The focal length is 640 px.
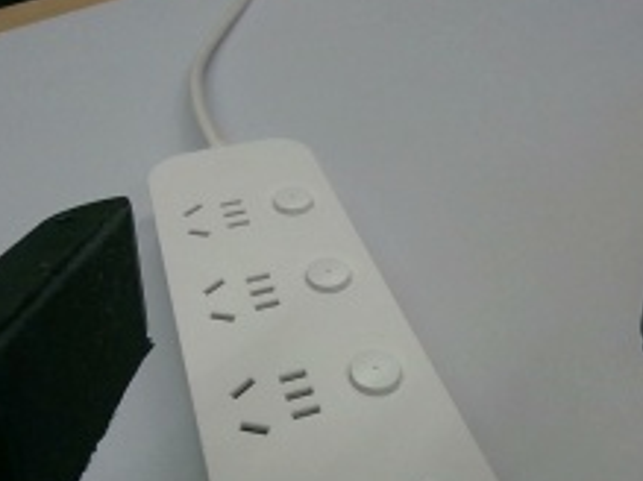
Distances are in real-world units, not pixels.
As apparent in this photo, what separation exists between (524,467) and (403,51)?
30.3 cm

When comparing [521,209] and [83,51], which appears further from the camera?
[83,51]

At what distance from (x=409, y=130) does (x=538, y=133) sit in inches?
2.72

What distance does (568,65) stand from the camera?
403 millimetres

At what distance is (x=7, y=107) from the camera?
1.213ft

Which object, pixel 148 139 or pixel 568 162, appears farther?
pixel 148 139

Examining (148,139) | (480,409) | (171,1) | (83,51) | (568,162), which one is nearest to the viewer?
(480,409)

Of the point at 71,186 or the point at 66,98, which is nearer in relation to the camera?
the point at 71,186

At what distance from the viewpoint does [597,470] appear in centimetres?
18.6

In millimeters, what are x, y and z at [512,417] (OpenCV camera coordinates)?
(62, 58, 202)

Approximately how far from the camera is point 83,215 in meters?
0.097

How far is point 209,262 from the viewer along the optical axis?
219 mm

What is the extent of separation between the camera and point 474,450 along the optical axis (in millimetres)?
162

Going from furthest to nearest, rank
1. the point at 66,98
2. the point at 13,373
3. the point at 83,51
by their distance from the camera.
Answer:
1. the point at 83,51
2. the point at 66,98
3. the point at 13,373

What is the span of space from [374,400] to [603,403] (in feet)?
0.279

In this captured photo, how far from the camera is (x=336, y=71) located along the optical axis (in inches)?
15.76

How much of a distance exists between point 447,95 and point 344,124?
0.069 m

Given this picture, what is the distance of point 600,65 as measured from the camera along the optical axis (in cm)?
40.2

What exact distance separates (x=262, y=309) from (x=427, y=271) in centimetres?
8.3

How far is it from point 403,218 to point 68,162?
6.65 inches

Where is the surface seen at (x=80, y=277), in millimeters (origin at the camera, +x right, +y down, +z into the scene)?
(-31, 5, 84)

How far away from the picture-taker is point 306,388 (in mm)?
179

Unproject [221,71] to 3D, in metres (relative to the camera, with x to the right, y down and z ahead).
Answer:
(-0.062, -0.105, 0.403)
